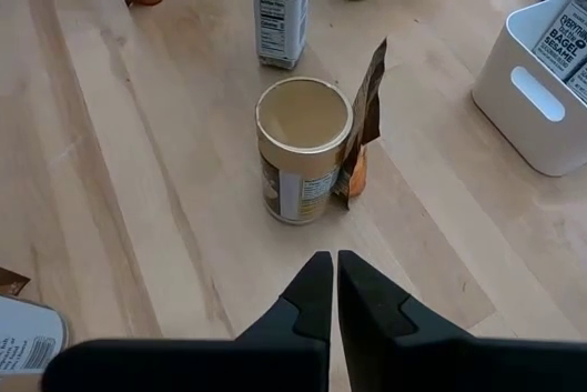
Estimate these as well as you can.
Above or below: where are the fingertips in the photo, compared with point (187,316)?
above
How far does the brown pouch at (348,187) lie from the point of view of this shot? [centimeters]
26.8cm
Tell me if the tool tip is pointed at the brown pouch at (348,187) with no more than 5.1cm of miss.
yep
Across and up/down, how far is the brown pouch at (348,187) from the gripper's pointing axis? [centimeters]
2.7cm to the right; 2.8cm down
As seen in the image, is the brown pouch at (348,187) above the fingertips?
yep
